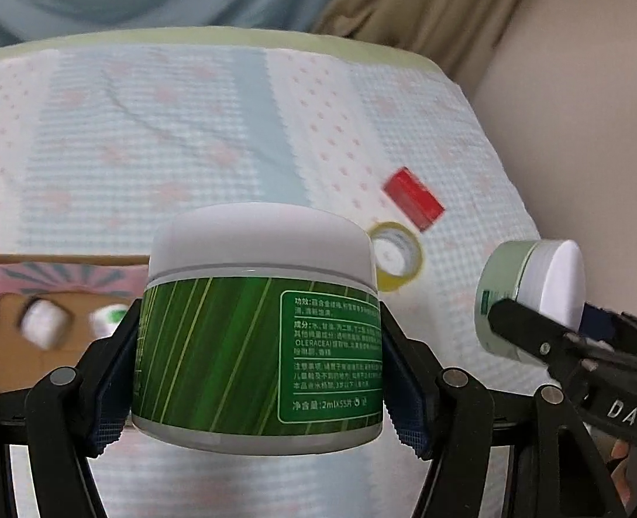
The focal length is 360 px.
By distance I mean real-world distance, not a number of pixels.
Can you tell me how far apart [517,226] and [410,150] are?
30.8 centimetres

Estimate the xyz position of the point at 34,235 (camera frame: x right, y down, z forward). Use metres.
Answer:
(-0.397, -0.023, 0.394)

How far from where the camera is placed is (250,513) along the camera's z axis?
367mm

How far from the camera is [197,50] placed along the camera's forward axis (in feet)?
2.05

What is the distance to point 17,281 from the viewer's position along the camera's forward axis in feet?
1.06

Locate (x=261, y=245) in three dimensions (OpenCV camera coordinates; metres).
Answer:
(-0.013, -0.003, 0.081)

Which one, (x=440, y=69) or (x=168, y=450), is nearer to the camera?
(x=168, y=450)

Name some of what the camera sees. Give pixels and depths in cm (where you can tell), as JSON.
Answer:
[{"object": "green jar", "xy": [261, 324], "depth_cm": 7.6}, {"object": "plain beige wall", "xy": [612, 78]}, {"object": "bed", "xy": [202, 137], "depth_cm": 55.1}]

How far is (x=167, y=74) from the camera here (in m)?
0.58

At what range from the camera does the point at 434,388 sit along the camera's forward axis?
0.266 ft

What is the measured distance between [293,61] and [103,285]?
603 millimetres

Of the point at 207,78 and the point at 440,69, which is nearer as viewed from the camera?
the point at 207,78

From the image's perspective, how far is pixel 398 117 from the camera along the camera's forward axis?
2.411ft

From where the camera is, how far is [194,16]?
80.5 centimetres

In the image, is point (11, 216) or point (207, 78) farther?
point (207, 78)

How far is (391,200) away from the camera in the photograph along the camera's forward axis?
2.077ft

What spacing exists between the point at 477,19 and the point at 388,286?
34.21 inches

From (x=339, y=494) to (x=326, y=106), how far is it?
26.43 inches
